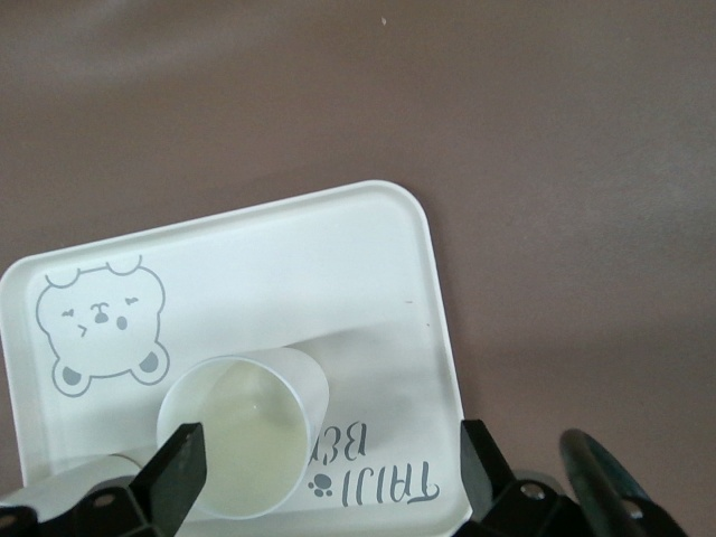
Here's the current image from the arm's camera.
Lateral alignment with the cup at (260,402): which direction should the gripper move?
left
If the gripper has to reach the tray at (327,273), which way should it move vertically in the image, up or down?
up
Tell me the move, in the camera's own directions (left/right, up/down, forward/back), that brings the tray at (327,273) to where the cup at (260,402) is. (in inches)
1.8 to the left, 3.4 down and 0.2 forward
